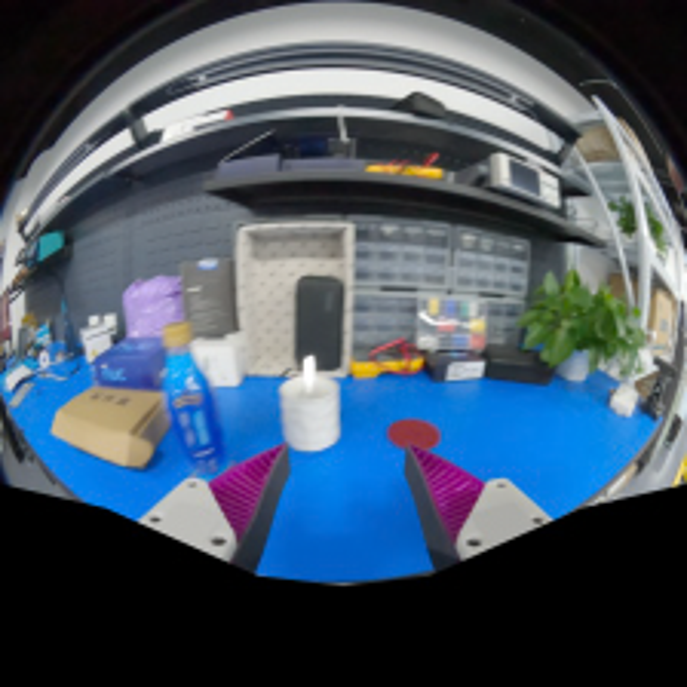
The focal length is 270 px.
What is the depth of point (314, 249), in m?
0.610
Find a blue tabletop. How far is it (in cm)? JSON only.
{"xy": [553, 461], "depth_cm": 29.5}
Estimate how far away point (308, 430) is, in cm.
36.5
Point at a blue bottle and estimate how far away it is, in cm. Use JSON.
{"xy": [191, 406], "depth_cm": 25.3}
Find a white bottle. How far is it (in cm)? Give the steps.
Pixel: (308, 409)
Edges: (280, 403), (338, 403)
Span in pixels = 338 - 280 = 58 px
Real span ~ 8.4 cm
Depth = focal length * real span / span in pixels = 270 * 8.4 / 58 = 39.1 cm
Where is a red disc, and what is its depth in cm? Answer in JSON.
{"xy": [415, 437], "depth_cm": 41.0}
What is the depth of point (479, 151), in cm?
57.5
